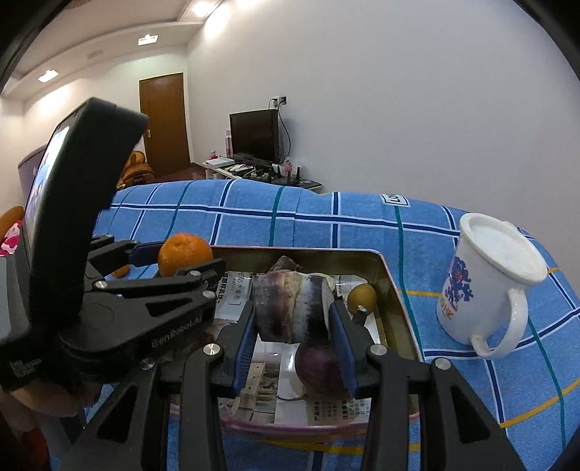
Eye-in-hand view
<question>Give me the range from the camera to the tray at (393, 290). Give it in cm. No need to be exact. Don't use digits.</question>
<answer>fifteen centimetres</answer>
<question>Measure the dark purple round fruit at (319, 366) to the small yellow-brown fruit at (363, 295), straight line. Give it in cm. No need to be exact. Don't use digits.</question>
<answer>nine centimetres</answer>
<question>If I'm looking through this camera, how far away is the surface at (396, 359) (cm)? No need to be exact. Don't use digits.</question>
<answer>seven centimetres</answer>
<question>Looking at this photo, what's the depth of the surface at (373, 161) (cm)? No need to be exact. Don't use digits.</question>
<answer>one hundred thirteen centimetres</answer>
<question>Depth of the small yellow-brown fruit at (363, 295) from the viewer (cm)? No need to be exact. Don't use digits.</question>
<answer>eighteen centimetres</answer>
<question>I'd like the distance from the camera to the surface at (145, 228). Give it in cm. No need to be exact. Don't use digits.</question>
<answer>twenty-nine centimetres</answer>
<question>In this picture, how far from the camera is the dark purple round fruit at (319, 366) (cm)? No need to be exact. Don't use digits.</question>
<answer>eleven centimetres</answer>
